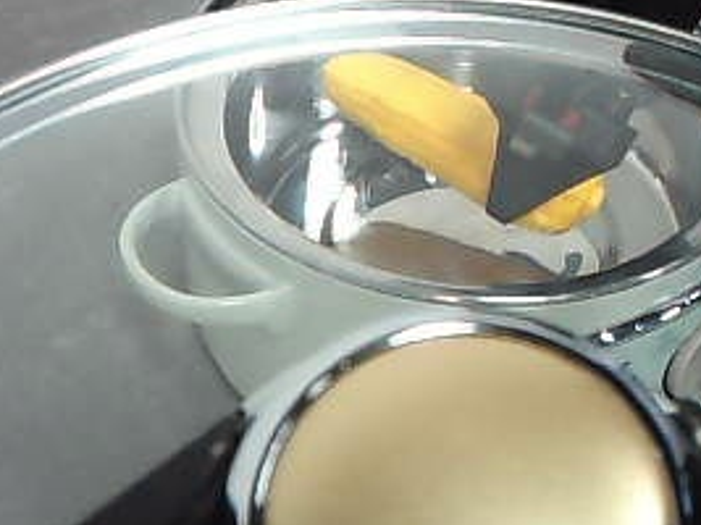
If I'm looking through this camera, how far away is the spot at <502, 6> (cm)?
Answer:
About 20.5cm
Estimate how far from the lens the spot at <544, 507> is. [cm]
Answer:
About 10.1cm
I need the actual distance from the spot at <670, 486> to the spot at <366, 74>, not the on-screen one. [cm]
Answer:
About 12.0cm
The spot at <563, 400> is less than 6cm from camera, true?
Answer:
Nope
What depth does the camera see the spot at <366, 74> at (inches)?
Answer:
About 8.2in
